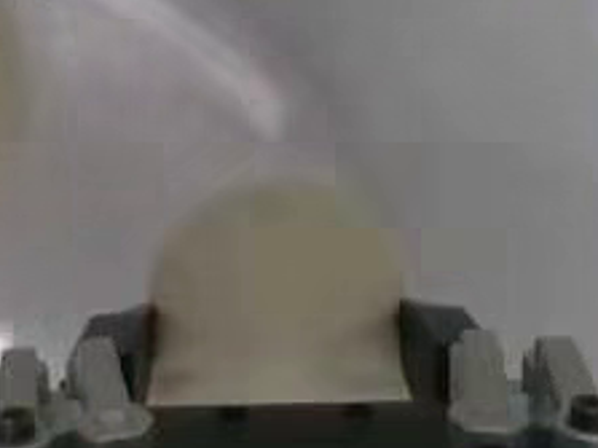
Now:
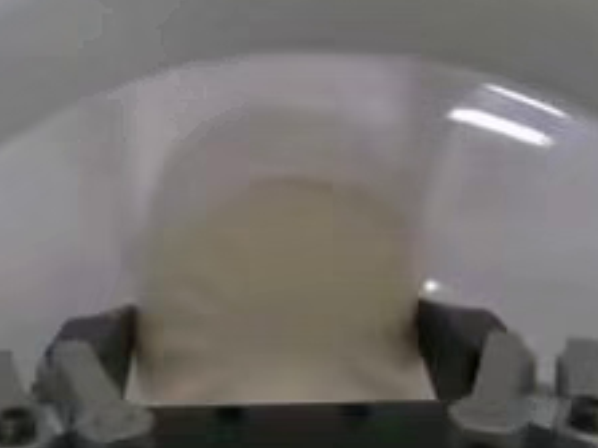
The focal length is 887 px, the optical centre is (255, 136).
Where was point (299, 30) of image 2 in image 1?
out of view
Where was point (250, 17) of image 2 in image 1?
out of view
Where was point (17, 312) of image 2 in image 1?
out of view
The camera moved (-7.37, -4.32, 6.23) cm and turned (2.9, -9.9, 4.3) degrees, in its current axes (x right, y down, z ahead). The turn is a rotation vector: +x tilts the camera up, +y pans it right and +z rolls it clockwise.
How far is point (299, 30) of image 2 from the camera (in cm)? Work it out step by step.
In image 1: out of view, so can't triangulate
Depth by eye ≈ 26.7 cm
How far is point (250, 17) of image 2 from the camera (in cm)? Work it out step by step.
In image 1: out of view, so can't triangulate
Depth by eye ≈ 26.7 cm
